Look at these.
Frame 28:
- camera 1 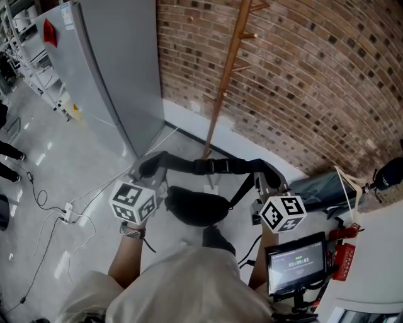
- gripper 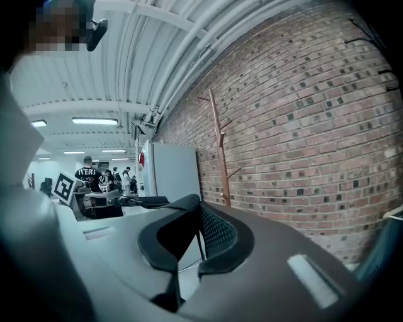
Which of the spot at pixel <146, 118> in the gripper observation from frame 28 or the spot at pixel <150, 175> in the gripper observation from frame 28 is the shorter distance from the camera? spot at pixel <150, 175> in the gripper observation from frame 28
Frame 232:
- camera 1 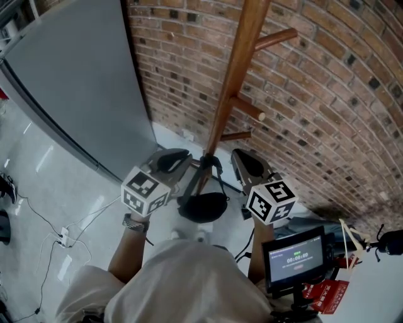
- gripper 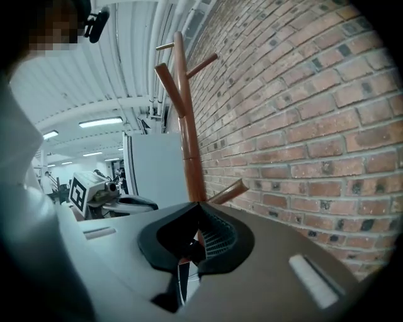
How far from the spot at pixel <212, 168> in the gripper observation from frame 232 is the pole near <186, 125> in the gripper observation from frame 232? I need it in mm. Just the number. 572
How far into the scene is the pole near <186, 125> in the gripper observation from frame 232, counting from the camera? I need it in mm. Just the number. 159
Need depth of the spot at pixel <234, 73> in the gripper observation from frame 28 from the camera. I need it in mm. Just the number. 684
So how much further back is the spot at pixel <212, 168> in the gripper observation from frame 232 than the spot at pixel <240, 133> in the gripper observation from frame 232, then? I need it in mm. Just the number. 281
